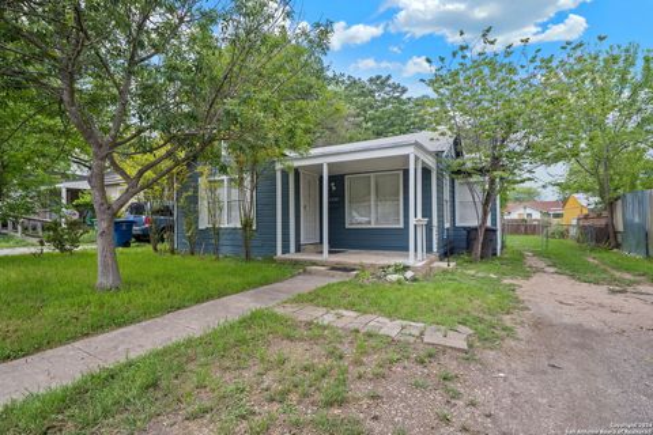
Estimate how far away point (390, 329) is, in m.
3.449
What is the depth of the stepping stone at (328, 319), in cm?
384.2
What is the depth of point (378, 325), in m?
3.600
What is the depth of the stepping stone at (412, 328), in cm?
349.4
